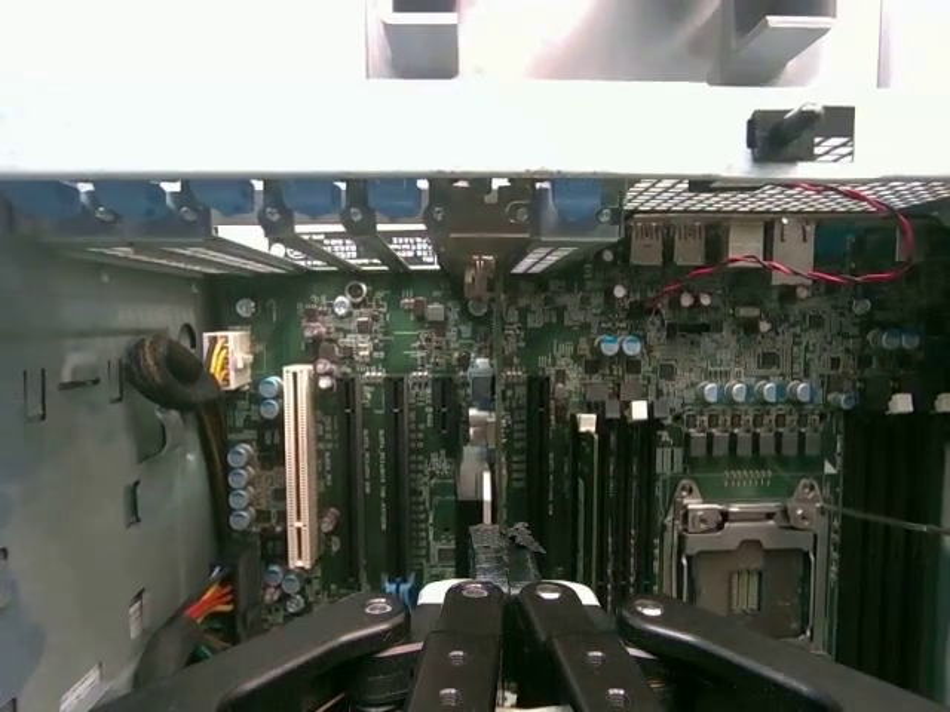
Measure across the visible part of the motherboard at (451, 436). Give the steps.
Physical span ≈ 27.2 cm
Edge pixels: (229, 436), (840, 436)
Span in the image = 840 - 229 = 611 px
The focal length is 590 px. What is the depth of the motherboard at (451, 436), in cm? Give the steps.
Distance = focal length · physical span / span in the image = 590 · 27.2 / 611 = 26.3 cm
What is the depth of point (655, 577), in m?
0.260
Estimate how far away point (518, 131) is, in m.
0.102
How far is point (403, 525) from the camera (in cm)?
25.7
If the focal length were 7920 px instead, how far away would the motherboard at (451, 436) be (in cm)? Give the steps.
Distance = focal length · physical span / span in the image = 7920 · 27.2 / 611 = 352.6 cm
